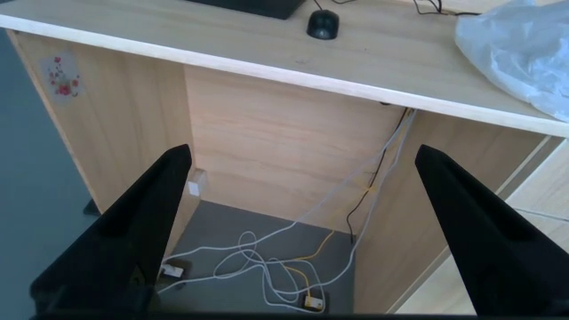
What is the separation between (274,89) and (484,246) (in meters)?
0.938

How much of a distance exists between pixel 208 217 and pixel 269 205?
0.981 ft

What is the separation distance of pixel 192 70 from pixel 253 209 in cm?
70.8

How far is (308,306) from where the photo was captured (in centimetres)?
117.5

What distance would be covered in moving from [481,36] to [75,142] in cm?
66.2

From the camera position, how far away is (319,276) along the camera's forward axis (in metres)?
1.255

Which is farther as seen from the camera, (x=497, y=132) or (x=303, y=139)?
(x=303, y=139)

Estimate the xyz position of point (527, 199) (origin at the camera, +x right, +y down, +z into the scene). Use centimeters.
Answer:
(38.5, 5.2, 47.3)

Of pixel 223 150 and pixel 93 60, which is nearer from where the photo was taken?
pixel 93 60

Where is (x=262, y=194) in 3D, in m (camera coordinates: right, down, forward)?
(-0.108, 0.125, 1.337)

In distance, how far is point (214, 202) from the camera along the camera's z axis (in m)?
1.439

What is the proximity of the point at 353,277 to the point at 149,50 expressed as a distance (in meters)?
1.198

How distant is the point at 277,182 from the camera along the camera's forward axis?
49.99 inches

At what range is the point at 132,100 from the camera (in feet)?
2.200

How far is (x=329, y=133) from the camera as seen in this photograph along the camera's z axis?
3.477 ft

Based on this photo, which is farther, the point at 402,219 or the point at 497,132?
the point at 402,219

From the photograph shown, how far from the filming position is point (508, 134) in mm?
508

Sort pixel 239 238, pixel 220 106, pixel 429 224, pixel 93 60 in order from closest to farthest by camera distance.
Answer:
1. pixel 93 60
2. pixel 429 224
3. pixel 220 106
4. pixel 239 238

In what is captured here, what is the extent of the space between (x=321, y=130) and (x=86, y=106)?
729mm

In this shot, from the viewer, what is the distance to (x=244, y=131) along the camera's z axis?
1109 millimetres

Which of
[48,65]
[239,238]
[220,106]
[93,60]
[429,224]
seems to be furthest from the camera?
[239,238]

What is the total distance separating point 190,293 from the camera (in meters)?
1.177

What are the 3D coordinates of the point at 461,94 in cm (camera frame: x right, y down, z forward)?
(21.5, -8.9, 36.2)
